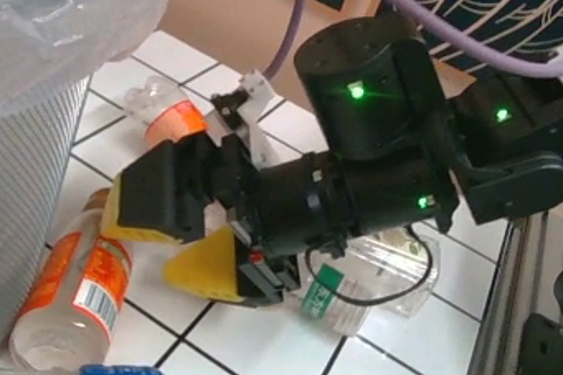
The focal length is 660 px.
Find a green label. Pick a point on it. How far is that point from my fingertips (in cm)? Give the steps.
Where the fingertips would meet: at (274, 350), depth ≈ 9.4 cm
Green label: at (317, 299), depth ≈ 49.6 cm
Ahead = object depth - fingertip depth = 49.6 - 9.4 = 40.2 cm
Right of the fingertips ≈ 3.9 cm
Down from the fingertips ≈ 10.8 cm
Straight-line distance = √(ahead² + right² + down²) = √(40.2² + 3.9² + 10.8²) = 41.8 cm
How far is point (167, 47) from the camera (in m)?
0.840
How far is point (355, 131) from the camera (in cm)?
34.7
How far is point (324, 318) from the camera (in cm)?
50.0
